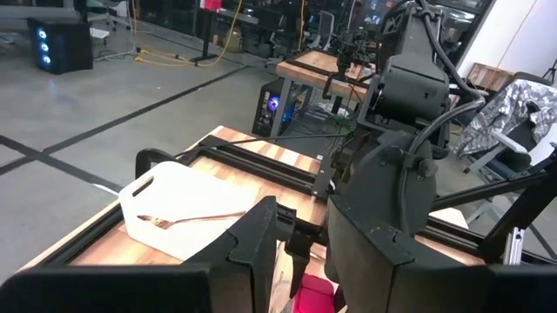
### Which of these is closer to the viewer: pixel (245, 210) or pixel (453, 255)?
Pixel (245, 210) is the nearer one.

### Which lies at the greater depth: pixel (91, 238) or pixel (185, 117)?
Pixel (185, 117).

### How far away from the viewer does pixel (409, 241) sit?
Pixel (409, 241) sits about 6.9 cm away.

